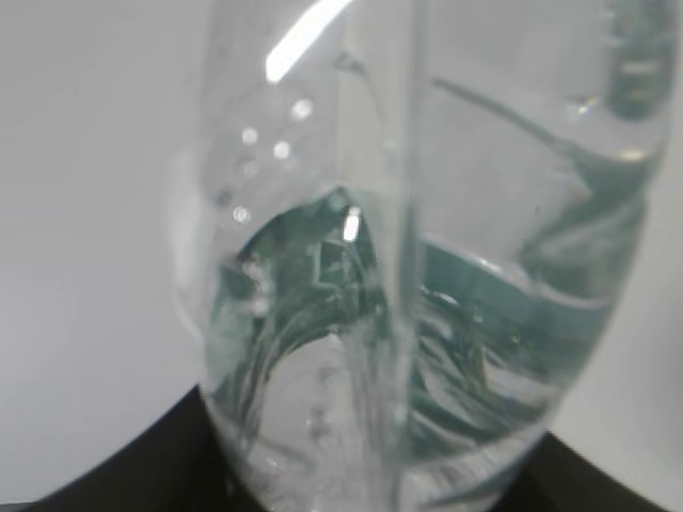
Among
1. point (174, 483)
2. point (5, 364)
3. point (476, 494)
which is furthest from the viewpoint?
point (5, 364)

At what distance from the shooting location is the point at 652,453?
259 mm

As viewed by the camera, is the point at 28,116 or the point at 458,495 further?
the point at 28,116

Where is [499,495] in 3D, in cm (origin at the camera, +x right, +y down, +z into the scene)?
(2.4, 3.9, 8.1)

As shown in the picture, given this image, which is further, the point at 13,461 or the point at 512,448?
the point at 13,461

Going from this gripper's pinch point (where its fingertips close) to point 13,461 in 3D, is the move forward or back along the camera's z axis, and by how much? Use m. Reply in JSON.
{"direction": "forward", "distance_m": 0.192}

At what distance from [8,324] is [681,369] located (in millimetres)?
346

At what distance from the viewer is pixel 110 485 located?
0.069 m

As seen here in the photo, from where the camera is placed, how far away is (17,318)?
29.9 centimetres

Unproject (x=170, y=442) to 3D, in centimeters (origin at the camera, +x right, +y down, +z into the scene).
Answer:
(-2.6, 3.1, 8.0)

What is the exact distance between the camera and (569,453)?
0.080 metres

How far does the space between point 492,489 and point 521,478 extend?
0.014 meters

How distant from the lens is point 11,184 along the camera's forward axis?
0.283 metres

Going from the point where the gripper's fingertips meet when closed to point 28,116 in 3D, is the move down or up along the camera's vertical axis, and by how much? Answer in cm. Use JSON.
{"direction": "up", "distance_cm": 9.5}

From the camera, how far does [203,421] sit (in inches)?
3.39

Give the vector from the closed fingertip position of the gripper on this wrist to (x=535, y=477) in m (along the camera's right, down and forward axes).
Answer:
(0.024, 0.001, -0.048)

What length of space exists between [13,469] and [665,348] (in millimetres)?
362

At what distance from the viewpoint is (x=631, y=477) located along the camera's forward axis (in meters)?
0.276

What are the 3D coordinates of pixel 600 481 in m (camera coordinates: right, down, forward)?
(0.036, 0.033, 0.073)

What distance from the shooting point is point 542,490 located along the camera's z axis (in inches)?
2.75

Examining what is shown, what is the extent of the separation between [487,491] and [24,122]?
0.940 ft

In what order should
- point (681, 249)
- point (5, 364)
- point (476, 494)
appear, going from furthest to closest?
point (5, 364)
point (681, 249)
point (476, 494)

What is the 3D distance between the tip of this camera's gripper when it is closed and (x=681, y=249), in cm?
18.7

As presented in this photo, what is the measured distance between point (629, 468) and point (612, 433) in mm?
20

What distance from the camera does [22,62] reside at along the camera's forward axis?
0.902 feet

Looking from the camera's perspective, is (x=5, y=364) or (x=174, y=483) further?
(x=5, y=364)
